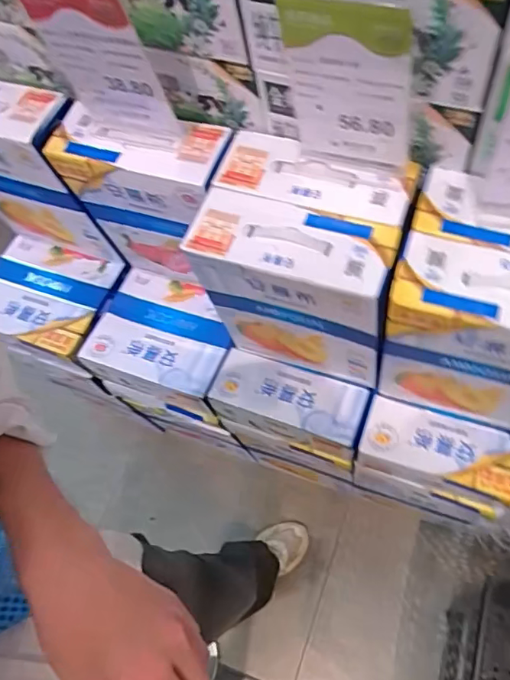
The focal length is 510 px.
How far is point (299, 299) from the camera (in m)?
0.742
